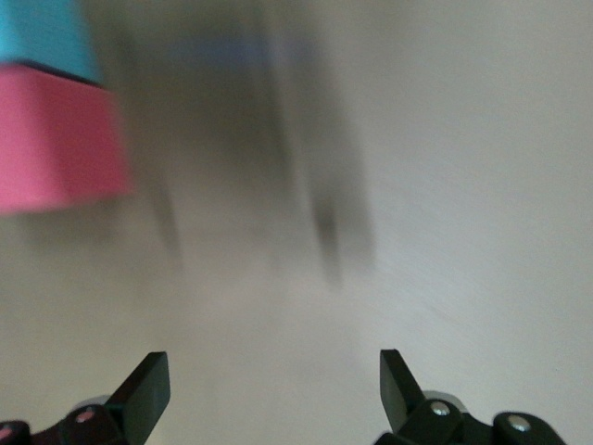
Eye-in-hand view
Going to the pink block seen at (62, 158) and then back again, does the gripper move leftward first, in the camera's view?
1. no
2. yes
2.
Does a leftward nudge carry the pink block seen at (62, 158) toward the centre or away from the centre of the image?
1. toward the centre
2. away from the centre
2.
